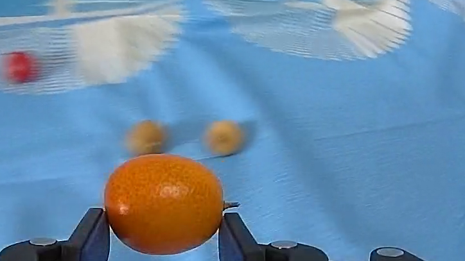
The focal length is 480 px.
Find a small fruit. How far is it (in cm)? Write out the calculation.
Position in the image: (225, 135)
Edge pixels: (204, 137), (244, 137)
Size in the image = 244 - 204 = 40 px
Real size ~ 2.9 cm
Depth = focal length * real size / size in the image = 480 * 2.9 / 40 = 34.8 cm
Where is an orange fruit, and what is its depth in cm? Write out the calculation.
Position in the image: (164, 202)
Edge pixels: (104, 204), (223, 204)
Size in the image = 223 - 104 = 119 px
Real size ~ 3.4 cm
Depth = focal length * real size / size in the image = 480 * 3.4 / 119 = 13.7 cm
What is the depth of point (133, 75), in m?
0.440
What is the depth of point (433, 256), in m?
0.265
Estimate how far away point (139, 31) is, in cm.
48.5
